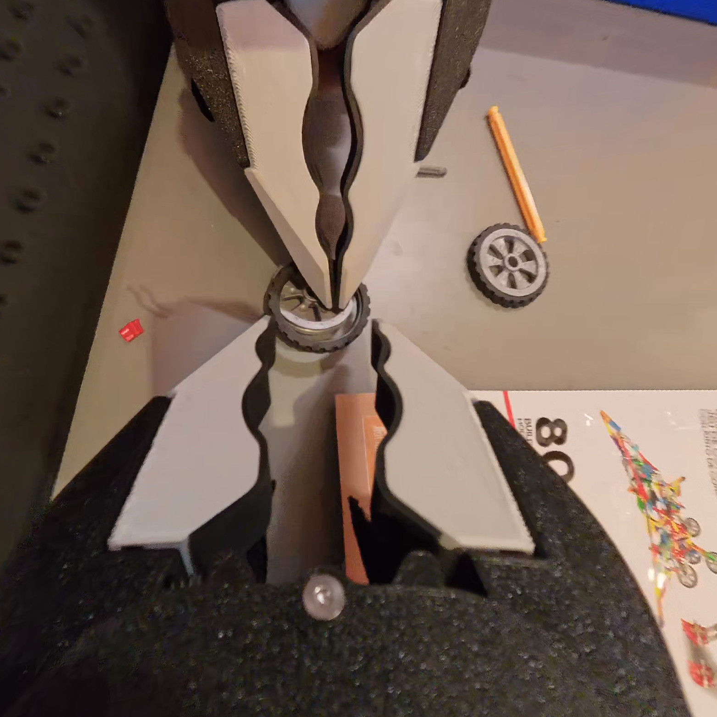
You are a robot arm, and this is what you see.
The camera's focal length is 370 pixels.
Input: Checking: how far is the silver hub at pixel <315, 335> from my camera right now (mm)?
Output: Somewhere near 162 millimeters.
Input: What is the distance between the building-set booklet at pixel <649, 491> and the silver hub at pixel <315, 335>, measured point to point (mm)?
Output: 186 millimeters
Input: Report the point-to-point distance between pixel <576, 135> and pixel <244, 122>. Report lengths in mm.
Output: 224 millimeters or so.
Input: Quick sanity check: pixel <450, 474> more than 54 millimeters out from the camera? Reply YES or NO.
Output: YES
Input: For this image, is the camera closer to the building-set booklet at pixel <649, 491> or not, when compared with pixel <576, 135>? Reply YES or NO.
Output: YES
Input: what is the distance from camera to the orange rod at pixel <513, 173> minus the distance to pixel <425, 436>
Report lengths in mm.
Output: Roughly 134 millimeters farther from the camera.
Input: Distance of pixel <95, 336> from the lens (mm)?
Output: Roughly 144 millimeters.
